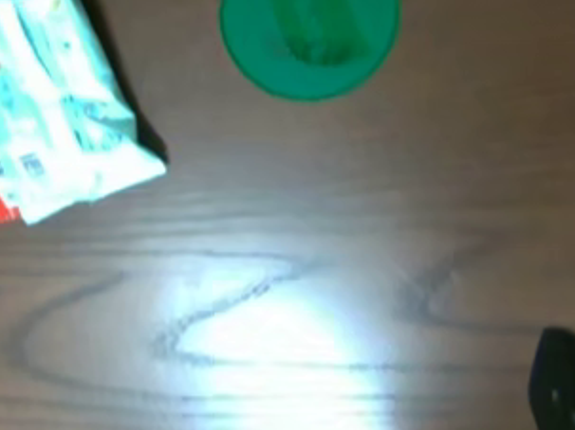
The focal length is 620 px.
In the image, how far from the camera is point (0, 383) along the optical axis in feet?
1.201

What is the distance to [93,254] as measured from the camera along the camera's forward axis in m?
0.339

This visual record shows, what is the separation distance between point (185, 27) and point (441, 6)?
12.4 centimetres

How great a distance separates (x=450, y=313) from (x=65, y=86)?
230 mm

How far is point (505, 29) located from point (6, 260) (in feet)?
0.956

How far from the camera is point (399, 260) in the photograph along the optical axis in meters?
0.331

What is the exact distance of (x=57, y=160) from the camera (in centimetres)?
30.2

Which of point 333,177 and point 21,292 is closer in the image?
point 333,177

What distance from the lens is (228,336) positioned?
0.349 metres

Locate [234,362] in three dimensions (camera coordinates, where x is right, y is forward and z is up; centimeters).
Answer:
(-3.1, 35.4, -8.3)

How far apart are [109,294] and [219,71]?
0.465 feet

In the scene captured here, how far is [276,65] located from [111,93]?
0.111m

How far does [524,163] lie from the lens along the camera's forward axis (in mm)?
315

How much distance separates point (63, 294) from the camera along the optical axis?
0.347m

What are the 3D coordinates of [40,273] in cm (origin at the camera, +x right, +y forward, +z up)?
(-14.2, 34.4, -3.4)

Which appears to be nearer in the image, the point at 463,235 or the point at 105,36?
the point at 105,36

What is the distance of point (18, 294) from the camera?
0.348 metres

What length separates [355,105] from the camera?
0.310m

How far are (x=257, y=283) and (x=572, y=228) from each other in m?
0.159

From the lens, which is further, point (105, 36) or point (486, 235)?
point (486, 235)

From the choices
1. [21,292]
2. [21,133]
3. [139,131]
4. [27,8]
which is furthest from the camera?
[21,292]

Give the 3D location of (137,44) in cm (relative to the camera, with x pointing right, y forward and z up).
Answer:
(-7.7, 30.5, 8.8)

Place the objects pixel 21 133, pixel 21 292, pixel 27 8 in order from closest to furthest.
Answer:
1. pixel 27 8
2. pixel 21 133
3. pixel 21 292
